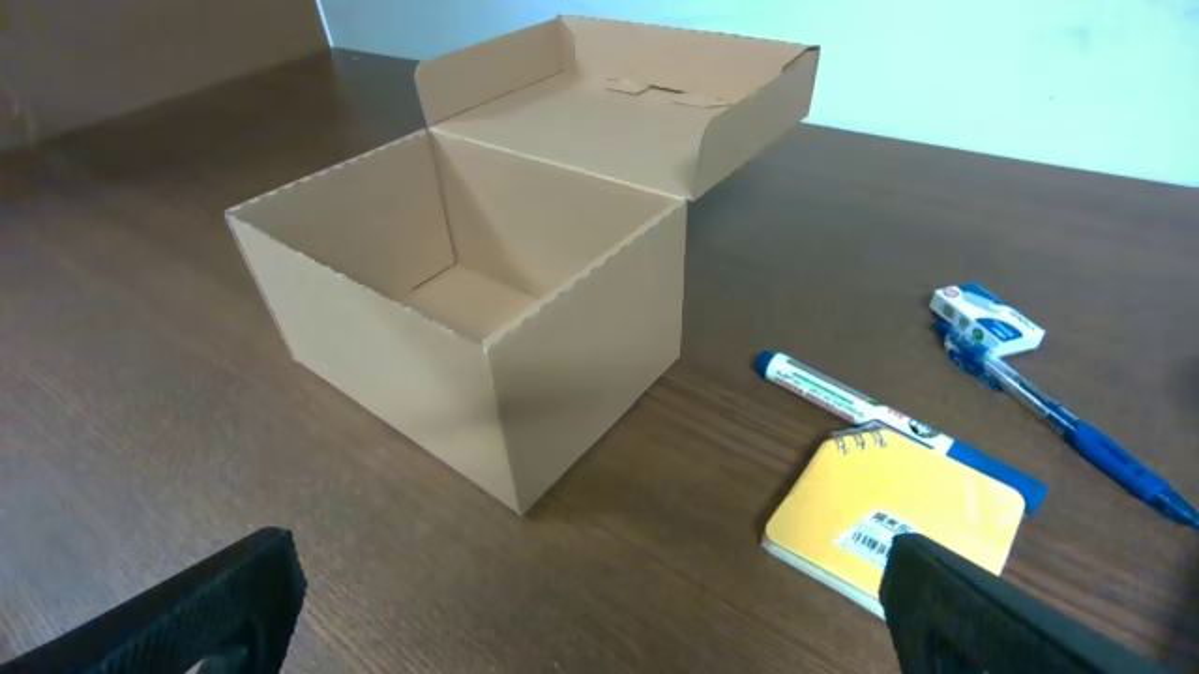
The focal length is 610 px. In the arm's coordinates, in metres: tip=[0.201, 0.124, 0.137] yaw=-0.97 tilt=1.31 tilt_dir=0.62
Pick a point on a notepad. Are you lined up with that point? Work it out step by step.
Notepad: pixel (881, 487)
Spot straight below the gripper: below the image
Gap right in the image ≈ 0.113 m
Gap up in the image ≈ 0.107 m
Image right, in the arm's axes = (cos(yaw), sin(yaw)) = (cos(-0.97), sin(-0.97)) = (0.565, -0.825)
Image up, in the arm's axes = (-sin(yaw), cos(yaw)) = (0.825, 0.565)
Move = gap right × image right + gap up × image up = 0.113 × (0.565, -0.825) + 0.107 × (0.825, 0.565) = (0.152, -0.033) m
New position = tip + move = (0.201, 0.124) + (0.152, -0.033) = (0.353, 0.091) m
Length of the move = √(0.152² + (-0.033)²) = 0.156 m
Lined up (within 0.02 m)? 0.156 ≥ 0.02, so no
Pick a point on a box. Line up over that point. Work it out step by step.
Box: pixel (463, 261)
Spot straight below the gripper: below the image
Gap right in the image ≈ -0.105 m
Gap up in the image ≈ 0.319 m
Image right, in the arm's axes = (cos(yaw), sin(yaw)) = (cos(-0.97), sin(-0.97)) = (0.565, -0.825)
Image up, in the arm's axes = (-sin(yaw), cos(yaw)) = (0.825, 0.565)
Move = gap right × image right + gap up × image up = -0.105 × (0.565, -0.825) + 0.319 × (0.825, 0.565) = (0.204, 0.267) m
New position = tip + move = (0.201, 0.124) + (0.204, 0.267) = (0.405, 0.391) m
Length of the move = √(0.204² + 0.267²) = 0.336 m
Already lined up (within 0.02 m)? 0.336 ≥ 0.02, so no
